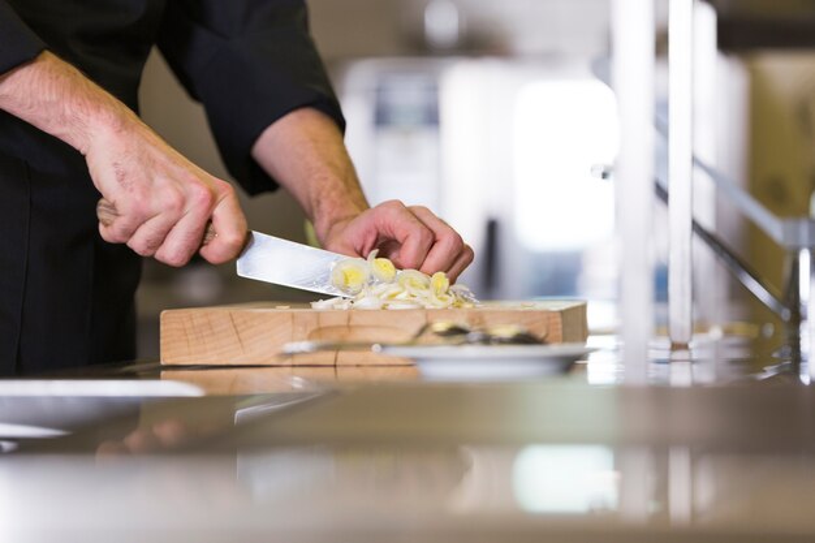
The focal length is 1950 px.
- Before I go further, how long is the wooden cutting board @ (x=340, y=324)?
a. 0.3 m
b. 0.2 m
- a.
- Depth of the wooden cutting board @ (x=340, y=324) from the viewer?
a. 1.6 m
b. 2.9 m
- a.
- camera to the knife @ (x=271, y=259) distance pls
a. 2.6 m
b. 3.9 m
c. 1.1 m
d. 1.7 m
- d.
